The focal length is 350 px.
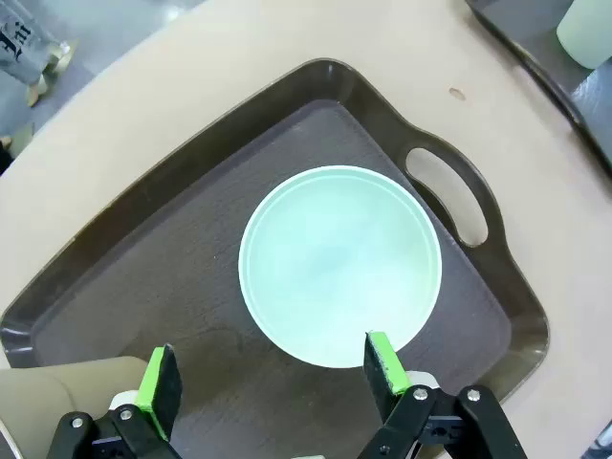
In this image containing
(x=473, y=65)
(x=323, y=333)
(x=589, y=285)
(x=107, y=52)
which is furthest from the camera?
(x=107, y=52)

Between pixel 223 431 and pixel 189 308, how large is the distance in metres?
0.096

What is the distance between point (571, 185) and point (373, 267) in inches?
8.34

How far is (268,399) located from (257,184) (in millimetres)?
157

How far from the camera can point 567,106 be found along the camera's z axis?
24.8 centimetres

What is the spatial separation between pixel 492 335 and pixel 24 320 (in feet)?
1.291

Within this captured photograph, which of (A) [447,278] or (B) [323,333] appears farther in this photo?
(A) [447,278]

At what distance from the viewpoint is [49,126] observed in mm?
285

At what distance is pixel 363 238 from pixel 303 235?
0.040 meters

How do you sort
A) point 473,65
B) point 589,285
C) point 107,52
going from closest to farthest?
point 589,285, point 473,65, point 107,52

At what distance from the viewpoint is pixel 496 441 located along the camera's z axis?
72 millimetres

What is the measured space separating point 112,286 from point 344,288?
0.180 m

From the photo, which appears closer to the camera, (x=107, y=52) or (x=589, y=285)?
(x=589, y=285)

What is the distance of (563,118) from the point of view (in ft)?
0.840

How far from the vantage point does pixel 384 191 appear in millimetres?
200

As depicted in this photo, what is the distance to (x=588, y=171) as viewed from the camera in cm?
24.6

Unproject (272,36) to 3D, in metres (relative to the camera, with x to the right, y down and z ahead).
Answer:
(-0.025, -0.186, 0.285)

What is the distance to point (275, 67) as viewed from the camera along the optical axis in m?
0.277

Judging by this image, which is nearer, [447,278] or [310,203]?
[310,203]

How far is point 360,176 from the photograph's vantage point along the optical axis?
198 mm

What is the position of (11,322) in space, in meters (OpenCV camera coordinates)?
(-0.258, 0.077, 0.229)

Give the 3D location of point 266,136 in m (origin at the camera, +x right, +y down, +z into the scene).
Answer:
(-0.025, -0.079, 0.261)

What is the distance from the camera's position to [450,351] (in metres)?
0.225
